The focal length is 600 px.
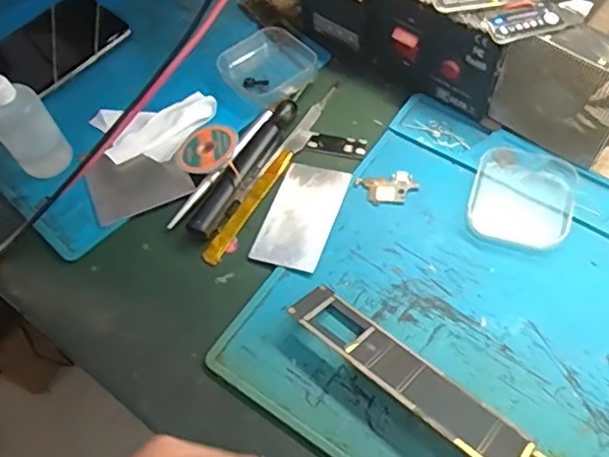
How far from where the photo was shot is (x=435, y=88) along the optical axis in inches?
16.79

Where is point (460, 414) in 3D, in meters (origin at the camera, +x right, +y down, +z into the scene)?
(0.084, 0.100, 0.317)

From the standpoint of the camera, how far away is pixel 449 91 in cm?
42.3

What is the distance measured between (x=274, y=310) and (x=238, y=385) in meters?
0.050

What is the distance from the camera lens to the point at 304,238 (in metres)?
0.392

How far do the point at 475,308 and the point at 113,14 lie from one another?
0.374 meters

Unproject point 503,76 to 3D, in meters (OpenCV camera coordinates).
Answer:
(0.130, -0.100, 0.387)

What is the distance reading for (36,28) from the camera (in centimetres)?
51.8

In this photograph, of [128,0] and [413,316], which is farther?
[128,0]

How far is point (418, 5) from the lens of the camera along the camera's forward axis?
0.378 m

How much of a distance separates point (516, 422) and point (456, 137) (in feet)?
0.658

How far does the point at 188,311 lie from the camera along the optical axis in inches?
14.84

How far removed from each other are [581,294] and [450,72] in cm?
16.5

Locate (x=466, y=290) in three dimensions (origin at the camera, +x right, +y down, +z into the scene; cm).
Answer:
(10.0, 3.8, 36.5)

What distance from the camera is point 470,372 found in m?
0.338

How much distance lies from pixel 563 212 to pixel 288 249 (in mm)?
179

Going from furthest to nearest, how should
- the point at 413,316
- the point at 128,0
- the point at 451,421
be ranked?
the point at 128,0 → the point at 413,316 → the point at 451,421

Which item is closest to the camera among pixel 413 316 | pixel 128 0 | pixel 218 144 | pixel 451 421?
pixel 451 421

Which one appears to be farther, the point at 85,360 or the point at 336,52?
the point at 336,52

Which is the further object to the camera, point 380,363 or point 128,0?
point 128,0

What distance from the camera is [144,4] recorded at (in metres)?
0.508

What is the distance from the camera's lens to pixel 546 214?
0.381 metres
